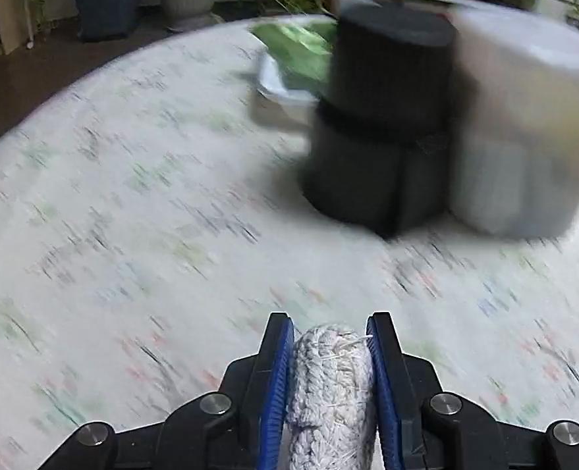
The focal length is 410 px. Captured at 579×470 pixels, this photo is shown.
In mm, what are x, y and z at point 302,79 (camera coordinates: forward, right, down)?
(332, 10, -133)

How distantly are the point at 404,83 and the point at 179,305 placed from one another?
0.151 m

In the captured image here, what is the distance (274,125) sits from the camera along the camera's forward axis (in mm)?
302

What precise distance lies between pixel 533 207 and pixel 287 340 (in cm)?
18.3

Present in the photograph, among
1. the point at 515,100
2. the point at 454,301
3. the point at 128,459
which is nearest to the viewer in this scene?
the point at 128,459

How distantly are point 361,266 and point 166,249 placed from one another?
105 millimetres

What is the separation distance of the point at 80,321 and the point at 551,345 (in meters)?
0.241

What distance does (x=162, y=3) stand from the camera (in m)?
1.636

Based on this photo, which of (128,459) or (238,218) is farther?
(238,218)

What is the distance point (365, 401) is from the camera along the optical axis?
8.8 centimetres

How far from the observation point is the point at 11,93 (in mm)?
1375

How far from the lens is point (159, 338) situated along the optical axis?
17.9cm

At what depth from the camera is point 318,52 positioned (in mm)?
312

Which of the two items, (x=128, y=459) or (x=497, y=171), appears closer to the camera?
(x=128, y=459)

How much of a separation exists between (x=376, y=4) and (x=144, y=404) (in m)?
0.223

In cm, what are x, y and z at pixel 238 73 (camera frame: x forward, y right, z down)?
(36.9, -5.2, -15.5)

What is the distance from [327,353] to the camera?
9.7 cm

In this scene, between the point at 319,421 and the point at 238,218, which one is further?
the point at 238,218

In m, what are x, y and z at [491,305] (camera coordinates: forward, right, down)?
(0.194, 0.106, 0.038)

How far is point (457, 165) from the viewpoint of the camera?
0.715 ft

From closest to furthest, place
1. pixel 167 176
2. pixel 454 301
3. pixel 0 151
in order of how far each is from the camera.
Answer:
1. pixel 454 301
2. pixel 167 176
3. pixel 0 151

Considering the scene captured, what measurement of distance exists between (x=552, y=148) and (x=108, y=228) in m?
0.255

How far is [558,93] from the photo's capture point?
0.161 metres
